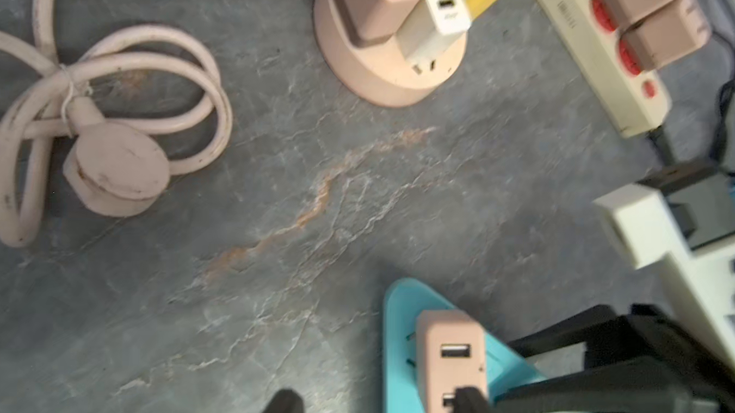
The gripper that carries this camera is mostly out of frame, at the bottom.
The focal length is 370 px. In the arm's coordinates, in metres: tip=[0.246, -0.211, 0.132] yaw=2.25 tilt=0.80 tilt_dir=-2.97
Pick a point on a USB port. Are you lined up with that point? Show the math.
USB port: pixel (455, 350)
Going straight down, the gripper lands at: (274, 344)
Error right in the image ~ 0.053 m
Error up in the image ~ 0.005 m
Image right, in the arm's axes = (cos(yaw), sin(yaw)) = (cos(2.25), sin(2.25)) = (-0.628, 0.778)
Image up, in the arm's axes = (-sin(yaw), cos(yaw)) = (-0.778, -0.628)
Move = error right * image right + error up * image up = 0.053 * (-0.628, 0.778) + 0.005 * (-0.778, -0.628) = (-0.037, 0.038) m
New position = tip + move = (0.246, -0.211) + (-0.037, 0.038) = (0.209, -0.173) m
Length of the move = sqrt((-0.037)**2 + 0.038**2) = 0.053 m
Lined up (within 0.02 m)? 0.053 >= 0.02, so no
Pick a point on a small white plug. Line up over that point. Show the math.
Small white plug: pixel (437, 22)
Going straight down, the gripper lands at: (274, 344)
Error right in the image ~ 0.064 m
Error up in the image ~ 0.157 m
Image right, in the arm's axes = (cos(yaw), sin(yaw)) = (cos(2.25), sin(2.25)) = (-0.628, 0.778)
Image up, in the arm's axes = (-sin(yaw), cos(yaw)) = (-0.778, -0.628)
Move = error right * image right + error up * image up = 0.064 * (-0.628, 0.778) + 0.157 * (-0.778, -0.628) = (-0.162, -0.049) m
New position = tip + move = (0.246, -0.211) + (-0.162, -0.049) = (0.084, -0.260) m
Length of the move = sqrt((-0.162)**2 + (-0.049)**2) = 0.169 m
Lined up to begin with (within 0.02 m)? 0.169 >= 0.02, so no
